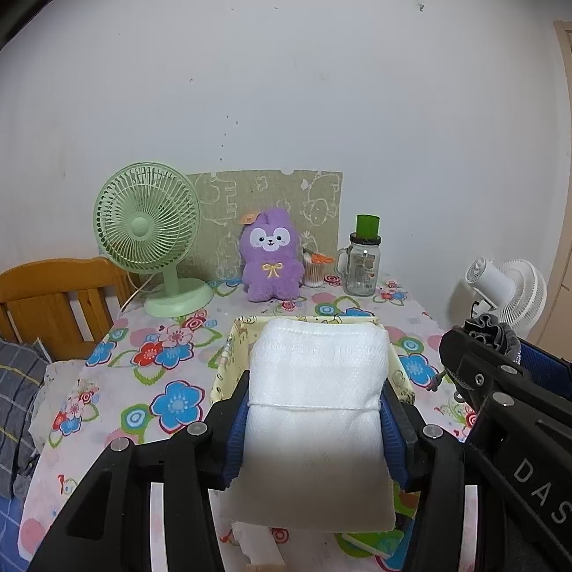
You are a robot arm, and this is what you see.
Operator: Swinging the camera left or right would put the grey cloth at pixel x=490, y=333 closer to the centre of view. Which is it?
Robot: right
Operator: If the arm reached for the image centre instead of the green desk fan, which way would it be off from the green desk fan, right or left?
Robot: right
Operator: Suppose a robot must pull the grey cloth at pixel x=490, y=333, not push it, so it ends up further off-centre in the image. Which side of the grey cloth at pixel x=490, y=333 should the gripper hold, right or left?
Robot: right
Operator: Would turning the camera left swing it toward or away from the green desk fan?
Robot: toward
